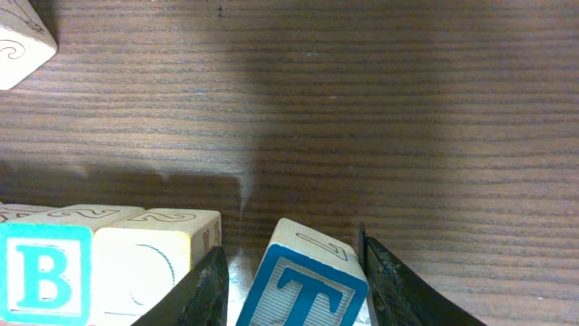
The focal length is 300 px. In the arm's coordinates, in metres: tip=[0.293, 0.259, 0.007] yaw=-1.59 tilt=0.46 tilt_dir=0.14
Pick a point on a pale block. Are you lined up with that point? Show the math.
Pale block: at (154, 244)
Where the gripper would land: (285, 269)
Offset right in the picture ≈ -0.037 m
Offset up in the picture ≈ 0.010 m
Picture right, in the arm's axes = (cos(yaw), sin(yaw)) = (cos(-1.59), sin(-1.59)) = (-0.019, -1.000)
Picture up, in the arm's axes = (-sin(yaw), cos(yaw)) = (1.000, -0.019)
Move = offset right × picture right + offset up × picture up = -0.037 × (-0.019, -1.000) + 0.010 × (1.000, -0.019) = (0.011, 0.037) m
Target = tip + move = (0.293, 0.259) + (0.011, 0.037) = (0.304, 0.296) m
Length of the move = √(0.011² + 0.037²) = 0.039 m
Lined up (within 0.02 m)? 0.039 ≥ 0.02, so no
